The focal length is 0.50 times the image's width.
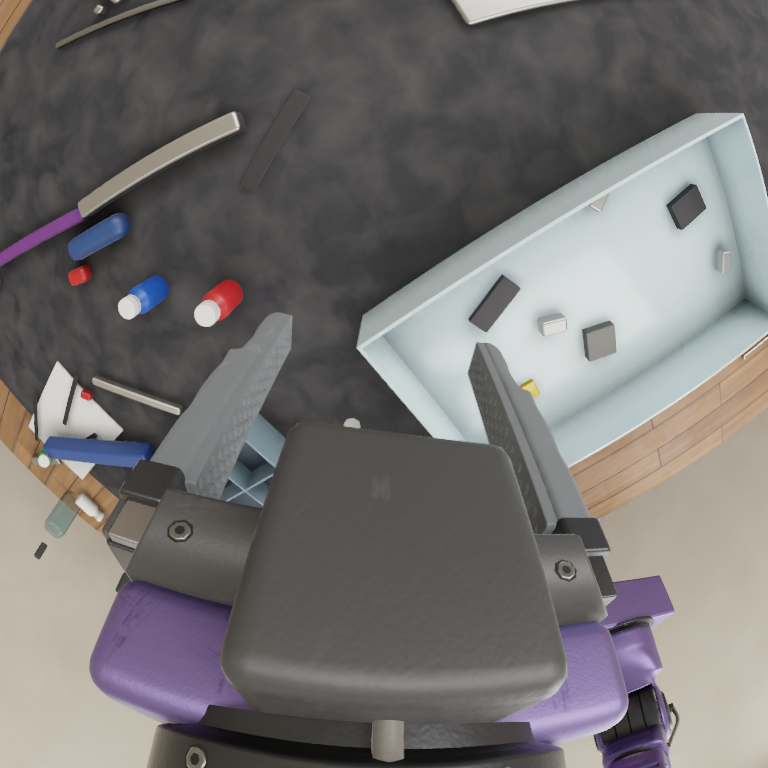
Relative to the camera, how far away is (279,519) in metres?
0.04

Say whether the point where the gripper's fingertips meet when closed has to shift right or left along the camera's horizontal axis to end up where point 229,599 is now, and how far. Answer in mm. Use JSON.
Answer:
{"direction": "left", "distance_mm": 22}

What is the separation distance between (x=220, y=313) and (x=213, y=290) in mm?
23

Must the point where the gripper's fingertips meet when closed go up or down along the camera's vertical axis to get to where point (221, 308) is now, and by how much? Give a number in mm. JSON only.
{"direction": "up", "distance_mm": 49}

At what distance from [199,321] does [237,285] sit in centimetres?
6.0

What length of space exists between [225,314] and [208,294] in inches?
0.95

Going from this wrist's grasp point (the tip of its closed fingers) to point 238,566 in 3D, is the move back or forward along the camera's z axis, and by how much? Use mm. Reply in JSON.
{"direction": "back", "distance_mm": 116}

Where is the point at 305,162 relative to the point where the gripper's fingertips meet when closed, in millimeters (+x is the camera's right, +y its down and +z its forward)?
(-67, -172, 118)

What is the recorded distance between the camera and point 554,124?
0.26 m

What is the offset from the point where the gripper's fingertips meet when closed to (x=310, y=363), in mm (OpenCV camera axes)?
(-75, -4, 223)

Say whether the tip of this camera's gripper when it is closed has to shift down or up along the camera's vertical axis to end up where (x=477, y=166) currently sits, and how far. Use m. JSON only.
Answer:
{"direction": "up", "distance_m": 0.169}

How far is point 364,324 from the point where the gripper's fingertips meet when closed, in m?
0.17

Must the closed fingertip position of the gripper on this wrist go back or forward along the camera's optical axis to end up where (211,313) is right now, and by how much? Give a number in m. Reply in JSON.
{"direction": "forward", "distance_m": 0.128}

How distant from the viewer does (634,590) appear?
0.46 meters

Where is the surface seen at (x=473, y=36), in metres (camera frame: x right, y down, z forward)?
(0.075, -0.291, 0.220)

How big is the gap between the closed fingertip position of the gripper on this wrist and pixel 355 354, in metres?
0.22

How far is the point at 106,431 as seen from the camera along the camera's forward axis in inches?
17.68

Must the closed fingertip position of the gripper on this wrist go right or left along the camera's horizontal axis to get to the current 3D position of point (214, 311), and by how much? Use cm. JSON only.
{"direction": "left", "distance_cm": 14.2}

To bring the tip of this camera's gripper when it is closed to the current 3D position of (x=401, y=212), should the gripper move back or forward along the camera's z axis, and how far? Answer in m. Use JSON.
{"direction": "forward", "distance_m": 0.142}

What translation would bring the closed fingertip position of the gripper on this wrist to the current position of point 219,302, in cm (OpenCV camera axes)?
(-14.3, -5.4, 14.1)
